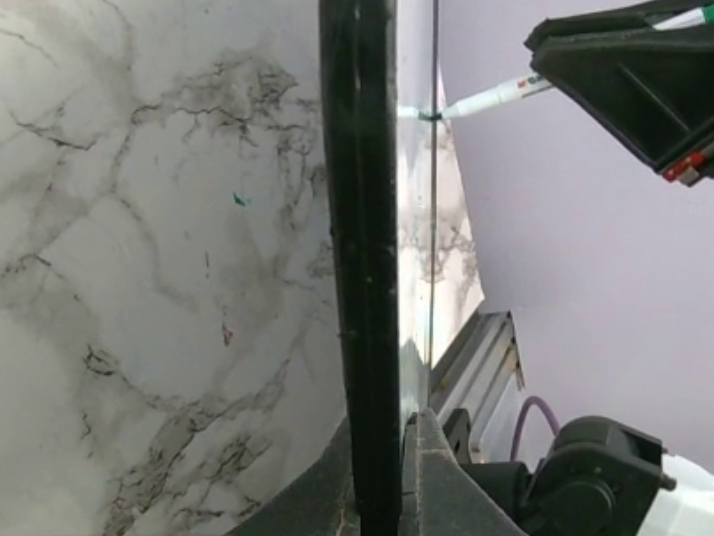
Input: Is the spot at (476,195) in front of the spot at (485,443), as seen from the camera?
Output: No.
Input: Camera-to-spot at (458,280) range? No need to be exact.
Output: 59 centimeters.
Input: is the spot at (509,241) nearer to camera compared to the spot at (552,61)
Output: No.
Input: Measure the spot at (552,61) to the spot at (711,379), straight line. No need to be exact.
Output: 50 centimeters.
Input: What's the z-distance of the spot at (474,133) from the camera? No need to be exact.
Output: 69 centimeters.
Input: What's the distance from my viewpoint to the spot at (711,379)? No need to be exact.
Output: 67 centimeters.
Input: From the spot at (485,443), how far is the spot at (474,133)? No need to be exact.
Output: 30 centimeters.
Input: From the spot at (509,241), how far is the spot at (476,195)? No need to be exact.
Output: 6 centimeters.
